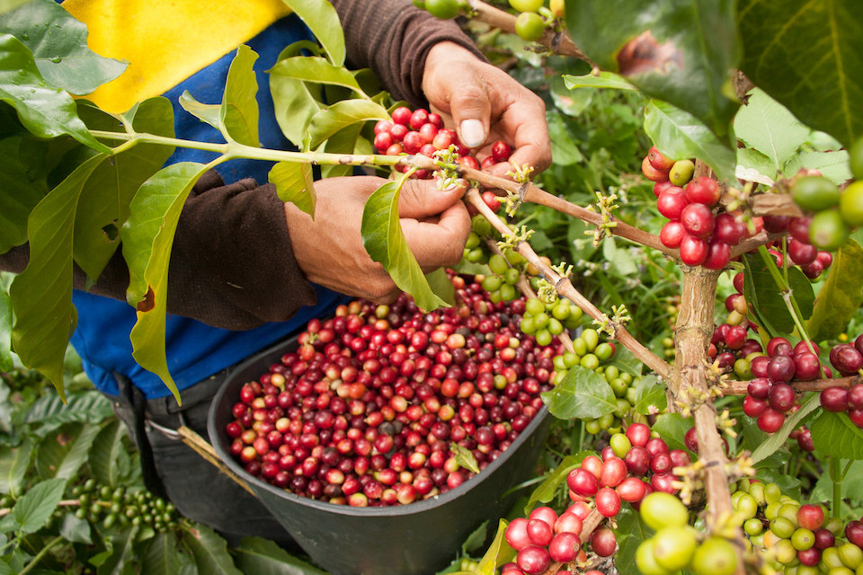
Can you tell me which is farther away, the point at column 159, row 2 or the green leaf @ column 49, row 279?
Depth comparison of the point at column 159, row 2 and the green leaf @ column 49, row 279: the farther is the point at column 159, row 2.

Which is farther out, the point at column 267, row 298 or the point at column 769, row 299?
Looking at the point at column 267, row 298 and the point at column 769, row 299, the one further back is the point at column 267, row 298.

What is the Euclidean distance between the green leaf @ column 49, row 279 and the thin twig @ column 571, row 290 (centimeters)?
The distance from the green leaf @ column 49, row 279 to the thin twig @ column 571, row 290 is 37.1 centimetres.

The point at column 699, row 80 and the thin twig @ column 571, row 290: which of them is farther from the lens?
Of the two, the point at column 699, row 80 and the thin twig @ column 571, row 290, the farther is the thin twig @ column 571, row 290.

How far is it from the point at column 267, row 298 over to the point at column 769, row 299 (centimeters)?
The distance separating the point at column 267, row 298 and the point at column 769, row 299 is roughly 46.8 centimetres.

How far is the point at column 699, row 80 from the point at column 159, row 2 (centimeters)?
Measured in 3D, the distance from the point at column 699, row 80 to the point at column 159, row 2 is 61.2 centimetres.

